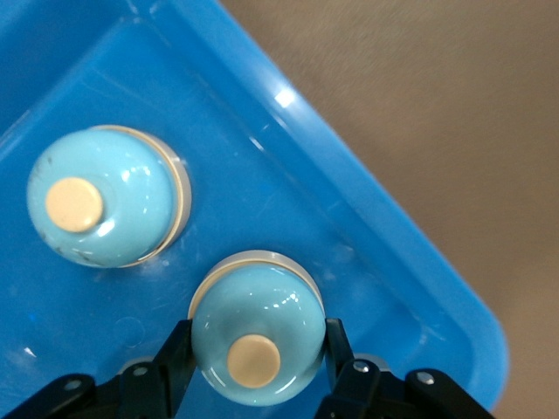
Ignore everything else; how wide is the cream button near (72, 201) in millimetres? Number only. 19
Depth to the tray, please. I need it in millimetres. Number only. 156
